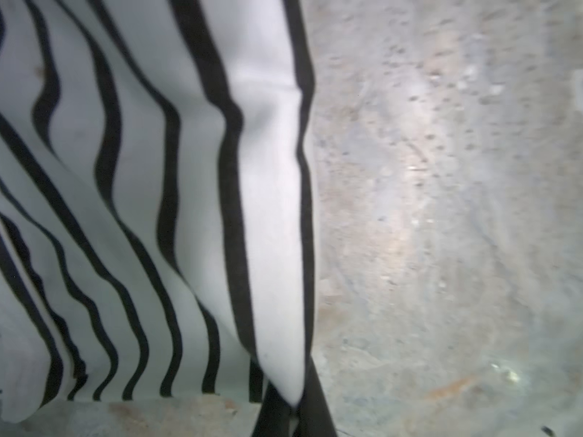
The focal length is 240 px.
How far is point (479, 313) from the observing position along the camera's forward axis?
4.74 inches

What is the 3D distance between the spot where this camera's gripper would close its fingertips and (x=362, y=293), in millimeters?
45

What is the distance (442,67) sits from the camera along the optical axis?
0.305 ft

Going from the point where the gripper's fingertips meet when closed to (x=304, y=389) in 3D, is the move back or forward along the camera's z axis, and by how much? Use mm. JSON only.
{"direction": "back", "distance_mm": 23}

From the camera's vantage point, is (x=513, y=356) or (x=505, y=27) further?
(x=513, y=356)

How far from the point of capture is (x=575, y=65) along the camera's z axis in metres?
0.092

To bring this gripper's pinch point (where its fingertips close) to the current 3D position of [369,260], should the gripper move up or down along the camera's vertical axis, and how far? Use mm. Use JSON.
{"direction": "up", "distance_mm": 33}

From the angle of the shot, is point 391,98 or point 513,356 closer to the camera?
point 391,98

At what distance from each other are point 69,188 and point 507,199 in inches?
7.27

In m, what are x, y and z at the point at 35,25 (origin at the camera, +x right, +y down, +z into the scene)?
(-0.086, -0.060, 0.083)

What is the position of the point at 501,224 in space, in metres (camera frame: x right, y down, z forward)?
(0.093, 0.003, 0.109)

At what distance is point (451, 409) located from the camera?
13.6 cm

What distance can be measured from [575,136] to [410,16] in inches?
3.19

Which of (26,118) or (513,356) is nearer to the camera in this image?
(26,118)

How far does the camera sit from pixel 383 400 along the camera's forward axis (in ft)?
0.446

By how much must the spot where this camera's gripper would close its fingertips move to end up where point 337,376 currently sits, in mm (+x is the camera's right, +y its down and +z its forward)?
(25, 29, 37)

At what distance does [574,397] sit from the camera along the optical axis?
132 millimetres

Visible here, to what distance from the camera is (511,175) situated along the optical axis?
103 mm

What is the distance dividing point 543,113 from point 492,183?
1.17 inches

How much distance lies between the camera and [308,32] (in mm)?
90

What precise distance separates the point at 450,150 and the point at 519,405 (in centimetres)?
14.2

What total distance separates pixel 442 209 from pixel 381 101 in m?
0.051

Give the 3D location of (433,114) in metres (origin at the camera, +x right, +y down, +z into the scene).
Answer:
(0.056, -0.038, 0.097)

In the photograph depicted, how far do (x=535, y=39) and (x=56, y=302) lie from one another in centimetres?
23.0

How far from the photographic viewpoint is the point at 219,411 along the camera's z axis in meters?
0.139
